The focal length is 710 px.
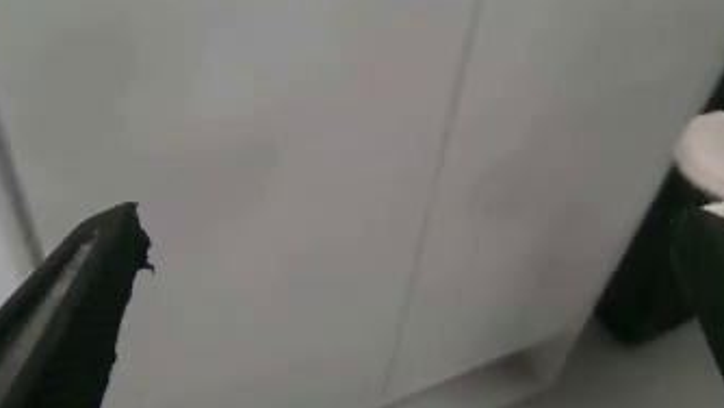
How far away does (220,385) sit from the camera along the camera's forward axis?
455 millimetres

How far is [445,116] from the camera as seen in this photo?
1.307ft

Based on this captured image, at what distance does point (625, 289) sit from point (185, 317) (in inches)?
24.24

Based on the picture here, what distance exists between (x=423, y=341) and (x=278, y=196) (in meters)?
0.253

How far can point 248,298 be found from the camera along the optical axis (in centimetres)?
41.1

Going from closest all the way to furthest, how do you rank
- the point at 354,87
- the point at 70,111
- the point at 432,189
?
1. the point at 70,111
2. the point at 354,87
3. the point at 432,189

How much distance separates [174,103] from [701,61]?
0.379m

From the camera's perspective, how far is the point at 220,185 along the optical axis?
13.45 inches

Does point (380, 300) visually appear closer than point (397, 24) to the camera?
No

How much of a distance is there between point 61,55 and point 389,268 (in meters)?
0.264

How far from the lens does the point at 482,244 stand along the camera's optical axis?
511mm

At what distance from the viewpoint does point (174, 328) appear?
1.282ft

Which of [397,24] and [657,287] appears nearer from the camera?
[397,24]

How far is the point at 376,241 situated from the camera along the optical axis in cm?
44.2

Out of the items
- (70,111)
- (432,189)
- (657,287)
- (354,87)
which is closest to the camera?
(70,111)

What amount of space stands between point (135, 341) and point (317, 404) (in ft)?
0.687

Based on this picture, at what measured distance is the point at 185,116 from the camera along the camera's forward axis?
306 millimetres

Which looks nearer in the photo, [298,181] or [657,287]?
[298,181]

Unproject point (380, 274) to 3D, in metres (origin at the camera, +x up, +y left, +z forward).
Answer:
(-0.047, -0.011, 0.469)

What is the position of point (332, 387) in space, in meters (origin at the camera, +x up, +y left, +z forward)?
(-0.143, 0.024, 0.545)

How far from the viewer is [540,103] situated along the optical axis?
1.431ft

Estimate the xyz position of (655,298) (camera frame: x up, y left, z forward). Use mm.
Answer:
(-108, -334, 805)

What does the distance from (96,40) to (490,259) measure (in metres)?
0.346
